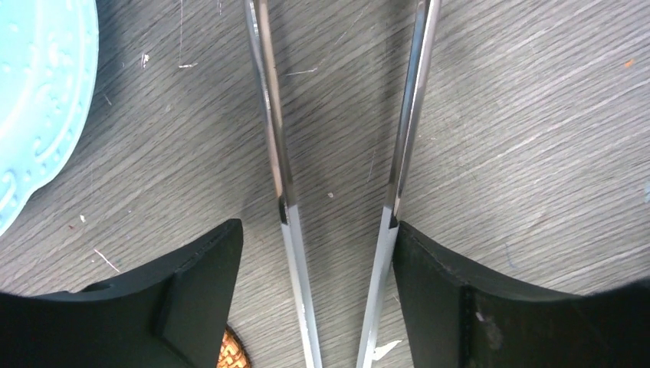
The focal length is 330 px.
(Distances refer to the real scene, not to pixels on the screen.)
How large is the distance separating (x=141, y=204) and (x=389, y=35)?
0.439ft

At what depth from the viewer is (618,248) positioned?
0.473 feet

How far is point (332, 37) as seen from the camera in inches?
5.00

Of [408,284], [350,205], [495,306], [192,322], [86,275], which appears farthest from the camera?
[86,275]

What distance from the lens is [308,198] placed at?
0.491ft

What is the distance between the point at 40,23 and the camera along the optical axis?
0.130 m

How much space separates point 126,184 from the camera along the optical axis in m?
0.155

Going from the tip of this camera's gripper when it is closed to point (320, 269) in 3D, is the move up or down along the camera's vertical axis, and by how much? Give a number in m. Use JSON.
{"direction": "down", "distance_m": 0.021}

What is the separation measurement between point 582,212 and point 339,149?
107mm

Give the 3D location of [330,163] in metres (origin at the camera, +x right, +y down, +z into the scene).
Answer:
(0.004, -0.011, 0.143)

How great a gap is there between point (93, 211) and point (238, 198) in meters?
0.075

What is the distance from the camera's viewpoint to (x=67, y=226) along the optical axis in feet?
0.544

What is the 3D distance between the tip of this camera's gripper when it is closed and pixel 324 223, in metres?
0.006

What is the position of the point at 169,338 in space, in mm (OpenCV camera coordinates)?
(-37, 37, 81)

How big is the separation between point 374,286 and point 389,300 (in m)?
0.012

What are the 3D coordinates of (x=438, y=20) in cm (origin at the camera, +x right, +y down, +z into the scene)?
(4.4, -6.2, 12.2)

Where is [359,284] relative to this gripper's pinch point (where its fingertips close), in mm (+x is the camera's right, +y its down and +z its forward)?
(22, 29, 12)

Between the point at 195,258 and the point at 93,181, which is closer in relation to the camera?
the point at 195,258

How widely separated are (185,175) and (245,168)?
29mm

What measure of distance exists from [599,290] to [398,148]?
0.116m

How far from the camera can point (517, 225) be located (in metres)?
0.145

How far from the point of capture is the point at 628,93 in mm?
124

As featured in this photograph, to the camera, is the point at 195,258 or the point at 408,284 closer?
the point at 195,258

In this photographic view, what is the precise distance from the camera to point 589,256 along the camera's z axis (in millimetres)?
147

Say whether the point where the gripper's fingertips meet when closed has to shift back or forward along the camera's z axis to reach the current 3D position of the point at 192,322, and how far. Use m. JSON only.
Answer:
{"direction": "back", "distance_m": 0.054}

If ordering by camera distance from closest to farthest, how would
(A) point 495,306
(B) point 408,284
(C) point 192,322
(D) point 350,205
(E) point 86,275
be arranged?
(A) point 495,306, (C) point 192,322, (B) point 408,284, (D) point 350,205, (E) point 86,275

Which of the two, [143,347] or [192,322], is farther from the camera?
[192,322]
